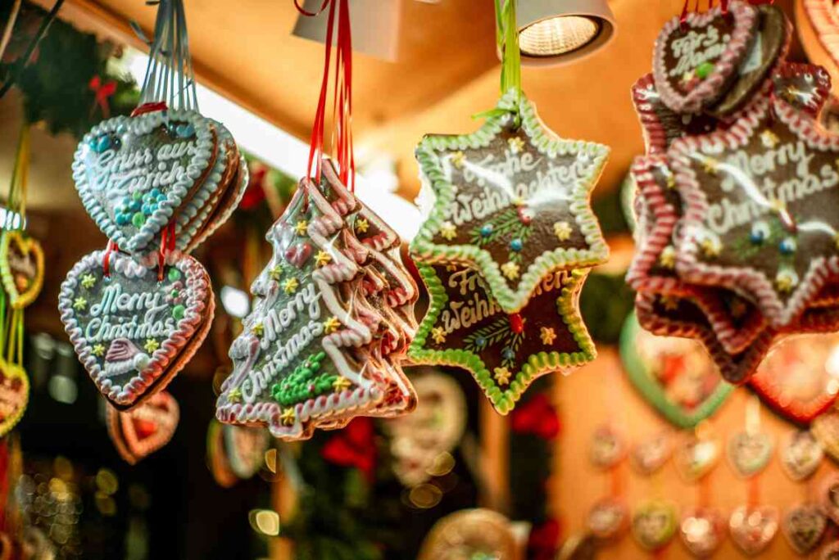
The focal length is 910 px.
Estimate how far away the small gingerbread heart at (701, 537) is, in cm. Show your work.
Edges: (700, 508), (700, 559)
Real size ≈ 18.4 cm
Size in the image = 559 − 508 = 51 px
Depth = focal length × real size ÷ size in the image = 910 × 18.4 ÷ 51 = 328.3 cm
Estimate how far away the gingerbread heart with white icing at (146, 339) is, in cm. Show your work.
Edges: (120, 251), (120, 410)
Real size ≈ 23.6 cm
Size in the image = 410 − 251 = 159 px
Depth = focal length × real size ÷ size in the image = 910 × 23.6 ÷ 159 = 135.1 cm
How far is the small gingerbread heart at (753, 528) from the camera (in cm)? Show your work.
Edges: (728, 528), (778, 528)
Real size ≈ 17.2 cm
Size in the image = 778 − 728 = 50 px
Depth = focal length × real size ÷ size in the image = 910 × 17.2 ÷ 50 = 313.0 cm
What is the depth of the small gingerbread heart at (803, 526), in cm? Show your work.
Edges: (805, 504), (805, 555)
Real size ≈ 16.9 cm
Size in the image = 555 − 504 = 51 px
Depth = focal length × real size ÷ size in the image = 910 × 16.9 ÷ 51 = 301.5 cm
